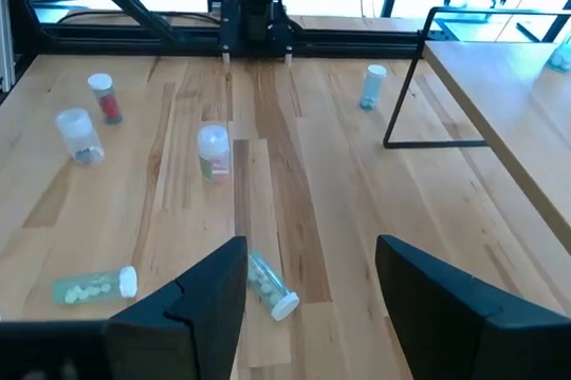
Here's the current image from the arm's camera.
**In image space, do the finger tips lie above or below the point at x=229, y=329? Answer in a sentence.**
In the photo, the finger tips are above the point at x=229, y=329.

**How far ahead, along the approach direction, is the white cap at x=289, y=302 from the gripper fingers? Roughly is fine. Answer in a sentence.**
The remaining forward travel before the fingers are even with the white cap at x=289, y=302 is 0.14 meters.

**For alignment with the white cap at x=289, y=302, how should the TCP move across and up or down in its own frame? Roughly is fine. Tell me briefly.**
Move 0.01 meters to the left and 0.13 meters down.

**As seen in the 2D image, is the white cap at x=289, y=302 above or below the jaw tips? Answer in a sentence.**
In the 2D image, the white cap at x=289, y=302 is below the jaw tips.

